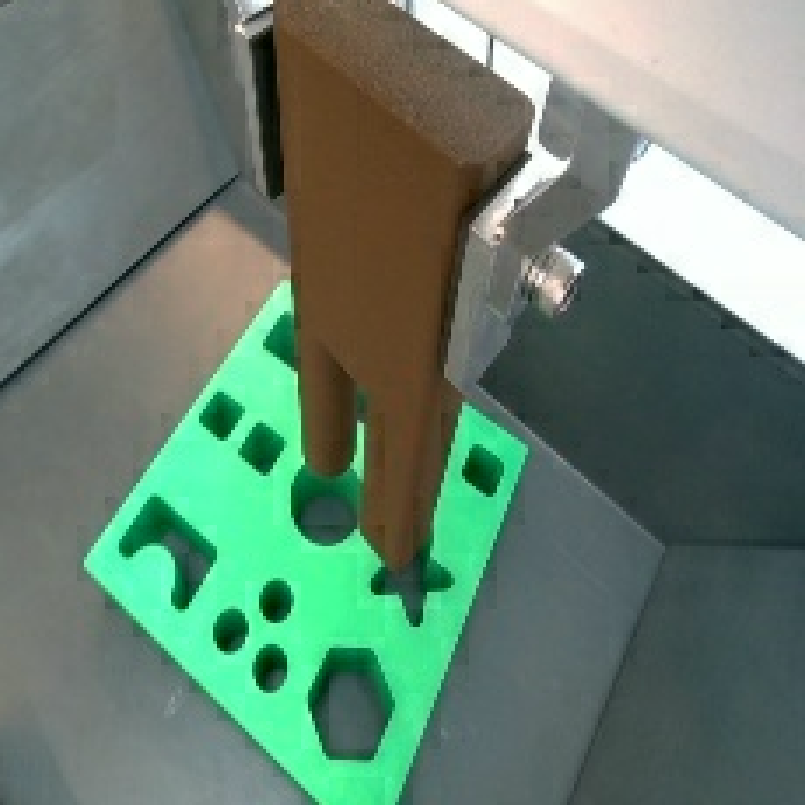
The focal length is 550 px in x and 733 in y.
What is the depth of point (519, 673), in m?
0.388
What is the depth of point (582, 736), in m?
0.371
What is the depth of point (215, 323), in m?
0.517
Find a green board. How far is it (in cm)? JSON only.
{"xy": [222, 551], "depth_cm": 37.1}
